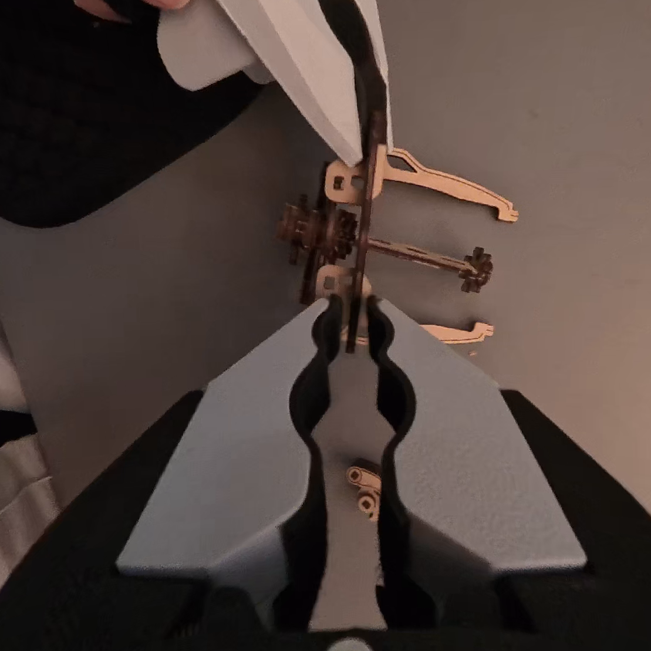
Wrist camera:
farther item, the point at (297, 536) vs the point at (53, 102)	The point at (53, 102).
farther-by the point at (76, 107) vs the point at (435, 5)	3.5cm.
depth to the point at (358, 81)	14.0cm.
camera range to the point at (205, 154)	23.0cm.
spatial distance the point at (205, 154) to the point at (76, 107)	6.1cm.
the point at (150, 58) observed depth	21.7cm.
